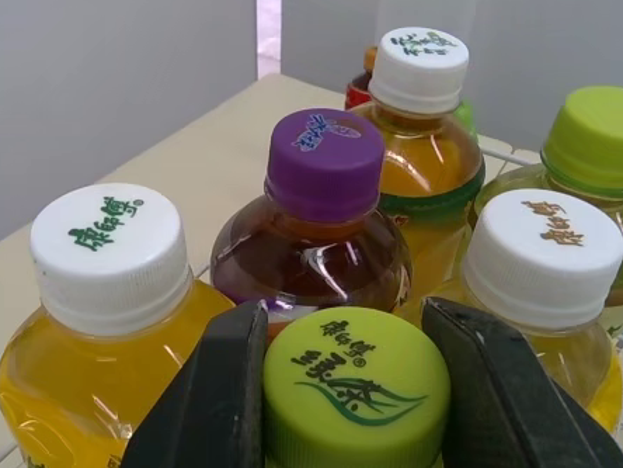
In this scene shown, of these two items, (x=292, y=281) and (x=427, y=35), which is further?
(x=427, y=35)

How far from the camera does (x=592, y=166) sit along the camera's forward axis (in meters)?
0.160

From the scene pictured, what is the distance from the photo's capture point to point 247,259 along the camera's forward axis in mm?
155

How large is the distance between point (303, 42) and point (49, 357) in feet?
3.133

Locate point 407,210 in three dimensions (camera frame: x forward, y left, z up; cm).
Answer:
(19.9, -3.4, 0.8)

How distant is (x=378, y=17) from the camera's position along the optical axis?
35.26 inches

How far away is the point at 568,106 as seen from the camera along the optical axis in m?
0.163

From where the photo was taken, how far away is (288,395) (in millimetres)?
79

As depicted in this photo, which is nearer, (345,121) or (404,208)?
(345,121)

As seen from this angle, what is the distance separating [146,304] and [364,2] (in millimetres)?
877

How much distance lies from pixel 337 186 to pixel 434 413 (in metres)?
0.071

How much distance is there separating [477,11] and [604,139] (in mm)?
947

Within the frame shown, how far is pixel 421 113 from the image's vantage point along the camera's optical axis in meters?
0.182

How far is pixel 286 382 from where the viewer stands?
8.1 centimetres

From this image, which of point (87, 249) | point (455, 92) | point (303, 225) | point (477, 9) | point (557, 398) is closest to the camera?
point (557, 398)

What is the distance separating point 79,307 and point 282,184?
0.191 feet

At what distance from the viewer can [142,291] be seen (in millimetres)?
104

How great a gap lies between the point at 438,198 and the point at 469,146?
0.083 ft

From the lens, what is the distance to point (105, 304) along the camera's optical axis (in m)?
0.103

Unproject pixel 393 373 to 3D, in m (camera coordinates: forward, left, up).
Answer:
(0.082, -0.012, -0.021)

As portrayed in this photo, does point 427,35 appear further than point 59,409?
Yes

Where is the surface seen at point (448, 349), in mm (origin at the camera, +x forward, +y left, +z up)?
(86, -21, -18)

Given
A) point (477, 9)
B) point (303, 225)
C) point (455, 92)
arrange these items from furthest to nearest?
point (477, 9) → point (455, 92) → point (303, 225)
